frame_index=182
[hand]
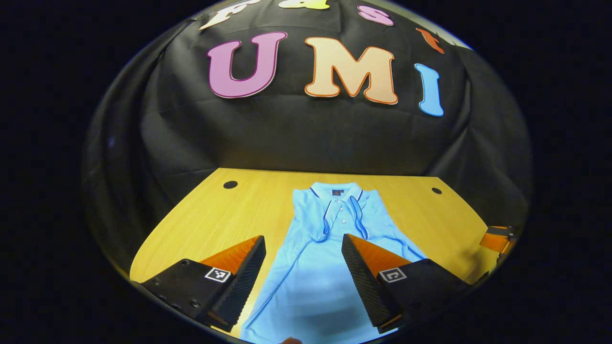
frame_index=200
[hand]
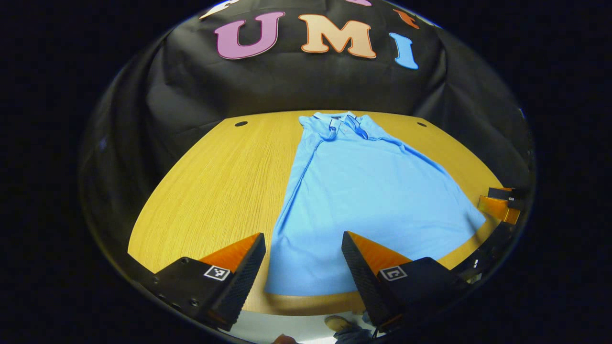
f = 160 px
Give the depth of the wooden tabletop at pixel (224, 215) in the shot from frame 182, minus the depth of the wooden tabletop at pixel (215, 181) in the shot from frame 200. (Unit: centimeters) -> 7.8 cm
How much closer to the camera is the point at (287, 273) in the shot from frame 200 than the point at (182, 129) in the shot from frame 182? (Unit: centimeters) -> 31.9 cm
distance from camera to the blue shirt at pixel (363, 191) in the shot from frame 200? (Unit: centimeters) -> approximately 24.4 cm
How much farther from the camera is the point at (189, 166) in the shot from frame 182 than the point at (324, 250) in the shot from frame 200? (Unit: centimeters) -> 37.5 cm
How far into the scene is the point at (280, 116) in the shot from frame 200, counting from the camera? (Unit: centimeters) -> approximately 57.9 cm
